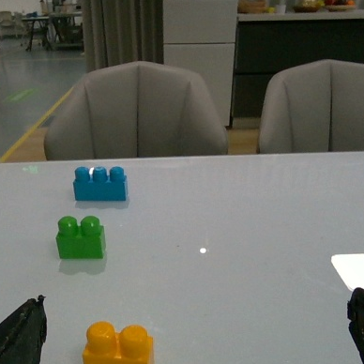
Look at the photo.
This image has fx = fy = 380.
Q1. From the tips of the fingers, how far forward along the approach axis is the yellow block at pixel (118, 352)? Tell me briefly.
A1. The yellow block at pixel (118, 352): 16.2 centimeters.

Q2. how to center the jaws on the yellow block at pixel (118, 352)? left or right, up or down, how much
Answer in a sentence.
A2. Jog 4.1 centimeters left and 22.0 centimeters down.

